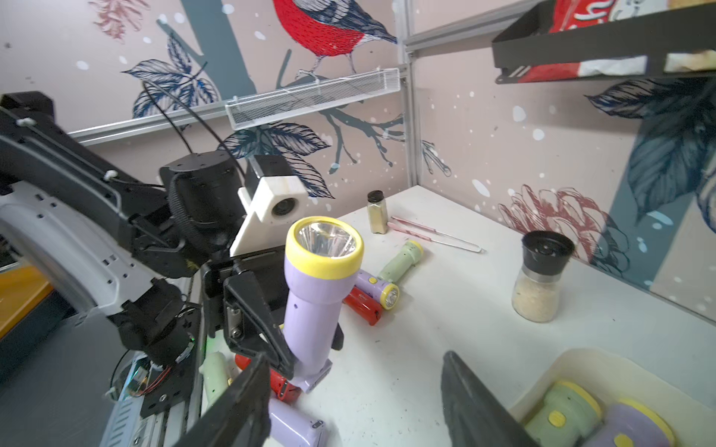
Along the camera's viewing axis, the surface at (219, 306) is 8.1 inches out.
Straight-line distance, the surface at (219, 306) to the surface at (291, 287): 4.0 inches.
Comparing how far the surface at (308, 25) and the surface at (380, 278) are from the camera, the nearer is the surface at (380, 278).
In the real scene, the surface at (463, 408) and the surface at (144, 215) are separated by 13.3 inches, point to point.
